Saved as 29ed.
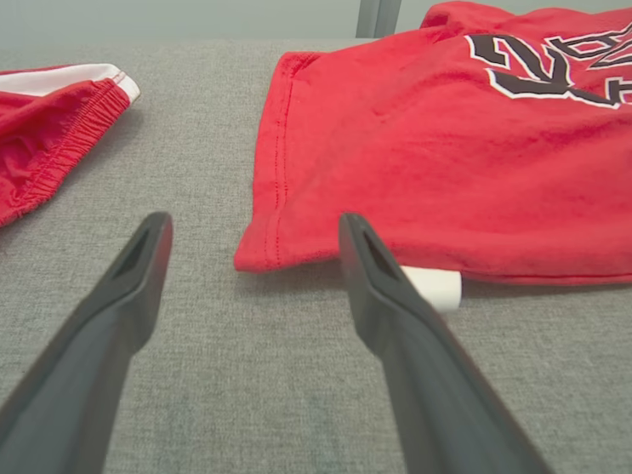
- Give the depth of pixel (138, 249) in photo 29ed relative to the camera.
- Somewhere near 3.4 in.
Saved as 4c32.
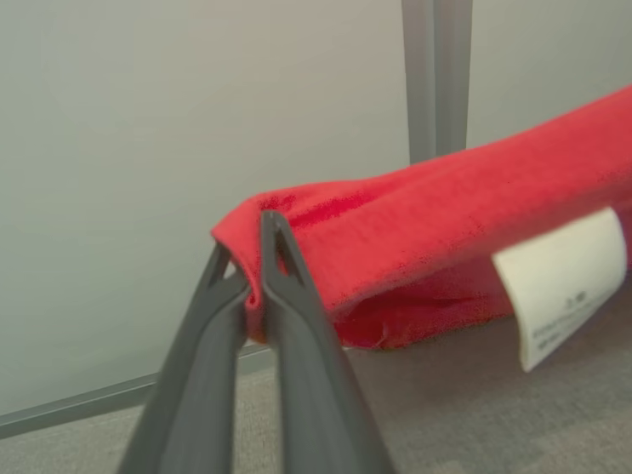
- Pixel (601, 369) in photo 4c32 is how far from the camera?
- It's about 7.8 in away.
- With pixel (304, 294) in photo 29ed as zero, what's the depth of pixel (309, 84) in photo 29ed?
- It's 4.6 in farther away.
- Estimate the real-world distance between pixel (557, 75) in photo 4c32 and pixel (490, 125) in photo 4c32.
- Best guess: 3.0 in.
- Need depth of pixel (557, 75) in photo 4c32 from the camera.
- Close to 17.0 in.
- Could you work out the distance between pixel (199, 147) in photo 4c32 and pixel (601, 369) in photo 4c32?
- 12.3 in
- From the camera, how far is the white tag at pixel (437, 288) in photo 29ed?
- Depth: 6.7 in.
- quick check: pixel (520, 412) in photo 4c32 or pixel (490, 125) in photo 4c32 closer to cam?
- Pixel (520, 412) in photo 4c32 is closer to the camera.
